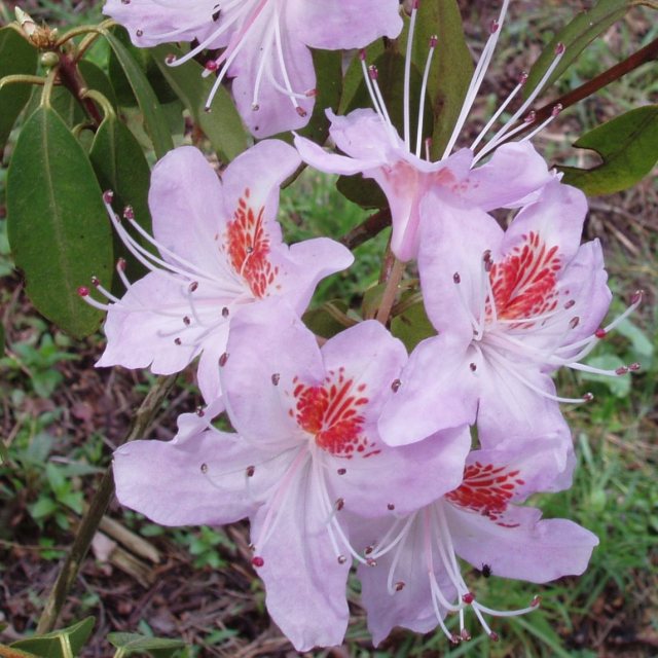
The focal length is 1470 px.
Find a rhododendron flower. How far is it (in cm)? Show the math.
Location: (296, 462)
Edge pixels: (268, 610), (361, 323)
Apparent span = sqrt((361 - 268)^2 + (610 - 323)^2) = 302 px
True span ≈ 5.6 cm
Distance from the camera = focal length * true span / apparent span = 1470 * 5.6 / 302 = 27.3 cm
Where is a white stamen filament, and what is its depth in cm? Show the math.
Location: (520, 111)
Edge pixels: (474, 162), (563, 49)
Apparent span = sqrt((563 - 474)^2 + (162 - 49)^2) = 144 px
True span ≈ 2.8 cm
Distance from the camera = focal length * true span / apparent span = 1470 * 2.8 / 144 = 28.6 cm
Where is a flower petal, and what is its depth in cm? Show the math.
Location: (302, 568)
Edge pixels: (296, 473), (315, 646)
Apparent span = sqrt((315 - 296)^2 + (646 - 473)^2) = 174 px
True span ≈ 3.2 cm
Distance from the camera = focal length * true span / apparent span = 1470 * 3.2 / 174 = 27.0 cm
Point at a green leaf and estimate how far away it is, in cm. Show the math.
Location: (57, 222)
Edge pixels: (40, 109), (73, 335)
Apparent span = sqrt((73 - 40)^2 + (335 - 109)^2) = 228 px
True span ≈ 4.6 cm
Distance from the camera = focal length * true span / apparent span = 1470 * 4.6 / 228 = 29.7 cm
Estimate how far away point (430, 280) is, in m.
0.266
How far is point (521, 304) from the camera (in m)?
0.288
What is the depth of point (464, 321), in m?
0.271
